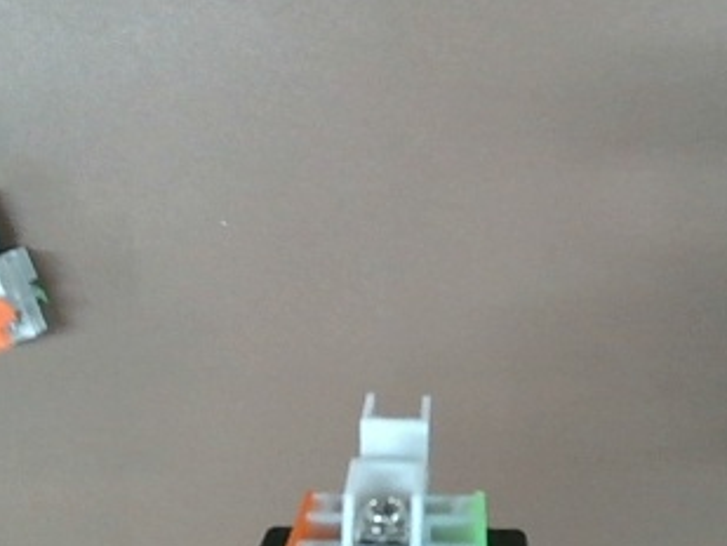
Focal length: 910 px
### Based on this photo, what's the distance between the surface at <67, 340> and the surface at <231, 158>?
10.7 centimetres

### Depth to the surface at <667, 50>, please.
34.4 centimetres

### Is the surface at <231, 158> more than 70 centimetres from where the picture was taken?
no

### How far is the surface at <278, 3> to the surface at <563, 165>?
12.8 centimetres

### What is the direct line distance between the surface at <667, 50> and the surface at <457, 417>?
17.3 centimetres

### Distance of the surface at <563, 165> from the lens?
35.9 centimetres

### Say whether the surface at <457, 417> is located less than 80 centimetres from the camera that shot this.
yes

